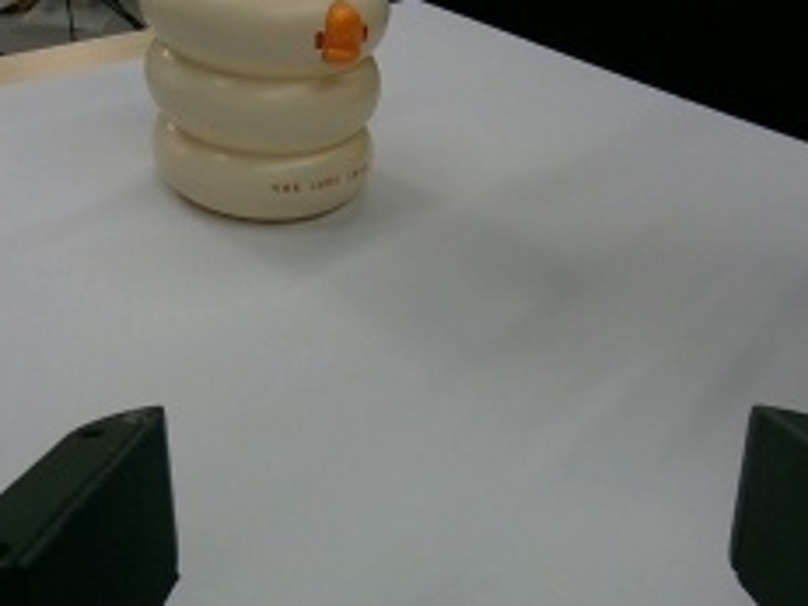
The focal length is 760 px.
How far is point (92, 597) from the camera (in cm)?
7.8
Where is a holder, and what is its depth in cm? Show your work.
Position in the image: (267, 96)
Edge pixels: (152, 98), (379, 98)
Size in the image = 379 - 152 = 227 px
True size ~ 9.7 cm
Depth = focal length * true size / size in the image = 760 * 9.7 / 227 = 32.5 cm
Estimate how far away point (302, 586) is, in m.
0.209
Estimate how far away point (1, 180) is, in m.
0.347
